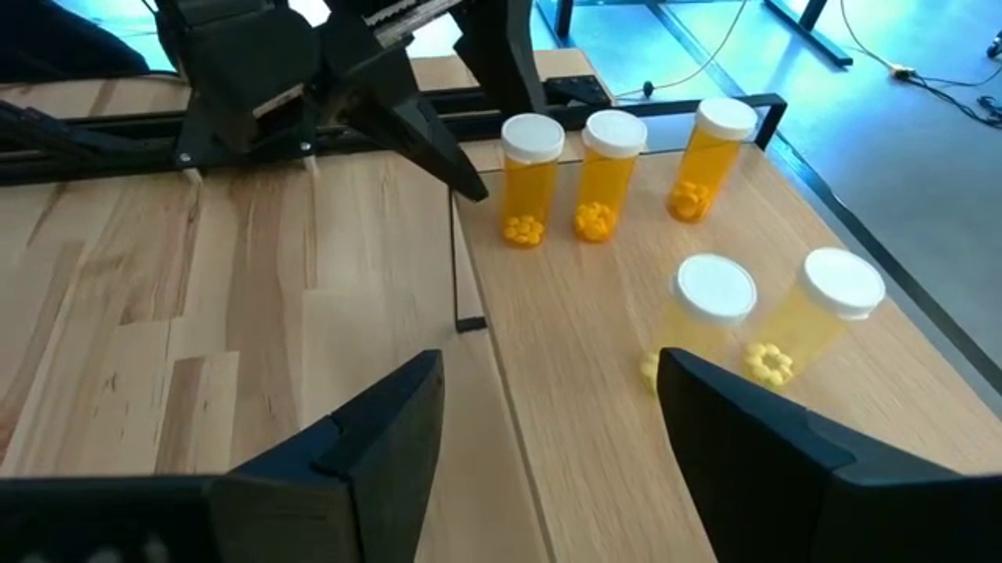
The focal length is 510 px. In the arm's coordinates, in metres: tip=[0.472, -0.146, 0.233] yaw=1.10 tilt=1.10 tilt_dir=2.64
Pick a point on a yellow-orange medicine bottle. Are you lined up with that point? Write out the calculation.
Yellow-orange medicine bottle: pixel (725, 116)
Where the gripper would land, going straight down: below the picture
Gap right in the picture: about 0.087 m
Gap up in the picture: about 0.152 m
Picture right, in the arm's axes = (cos(yaw), sin(yaw)) = (cos(1.10), sin(1.10)) = (0.454, 0.891)
Picture up, in the arm's axes = (-sin(yaw), cos(yaw)) = (-0.891, 0.454)
Move = gap right * picture right + gap up * picture up = 0.087 * (0.454, 0.891) + 0.152 * (-0.891, 0.454) = (-0.096, 0.147) m
New position = tip + move = (0.472, -0.146) + (-0.096, 0.147) = (0.376, 0.001) m
Length of the move = sqrt((-0.096)^2 + 0.147^2) = 0.176 m
Lined up (within 0.02 m)? 0.176 >= 0.02, so no
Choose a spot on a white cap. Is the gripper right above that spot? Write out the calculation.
White cap: pixel (529, 132)
Where the gripper would land, going straight down: below the picture
Gap right in the picture: about -0.002 m
Gap up in the picture: about 0.134 m
Picture right, in the arm's axes = (cos(yaw), sin(yaw)) = (cos(1.10), sin(1.10)) = (0.454, 0.891)
Picture up, in the arm's axes = (-sin(yaw), cos(yaw)) = (-0.891, 0.454)
Move = gap right * picture right + gap up * picture up = -0.002 * (0.454, 0.891) + 0.134 * (-0.891, 0.454) = (-0.120, 0.059) m
New position = tip + move = (0.472, -0.146) + (-0.120, 0.059) = (0.352, -0.087) m
Length of the move = sqrt((-0.120)^2 + 0.059^2) = 0.134 m
Lined up (within 0.02 m)? 0.134 >= 0.02, so no
